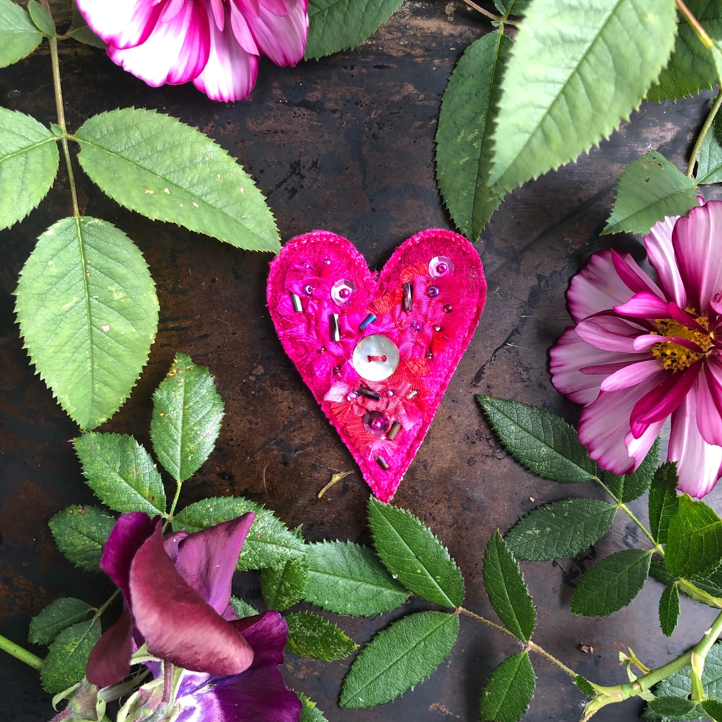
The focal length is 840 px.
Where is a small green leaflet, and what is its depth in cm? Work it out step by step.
Position in the image: (87, 315)
Opposite edges: (80, 217), (94, 427)
Apparent span = sqrt((94 - 80)^2 + (427 - 217)^2) = 210 px
Real span ≈ 4.9 cm
Depth = focal length * real span / apparent span = 840 * 4.9 / 210 = 19.6 cm
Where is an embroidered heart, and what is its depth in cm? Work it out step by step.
Position in the image: (378, 337)
Opposite edges: (349, 242), (388, 500)
Apparent span = sqrt((388 - 349)^2 + (500 - 242)^2) = 261 px
Real span ≈ 7.0 cm
Depth = focal length * real span / apparent span = 840 * 7.0 / 261 = 22.5 cm
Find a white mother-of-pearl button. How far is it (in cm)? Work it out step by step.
Position in the image: (375, 351)
Opposite edges: (360, 376), (390, 338)
Apparent span = sqrt((390 - 360)^2 + (376 - 338)^2) = 48 px
Real span ≈ 1.3 cm
Depth = focal length * real span / apparent span = 840 * 1.3 / 48 = 22.8 cm
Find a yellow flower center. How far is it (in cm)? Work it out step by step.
Position in the image: (677, 351)
Opposite edges: (661, 360), (708, 319)
Apparent span = sqrt((708 - 661)^2 + (360 - 319)^2) = 62 px
Real span ≈ 1.5 cm
Depth = focal length * real span / apparent span = 840 * 1.5 / 62 = 20.3 cm
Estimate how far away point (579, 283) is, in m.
0.22
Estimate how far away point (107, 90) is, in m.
0.22
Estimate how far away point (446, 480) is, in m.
0.23
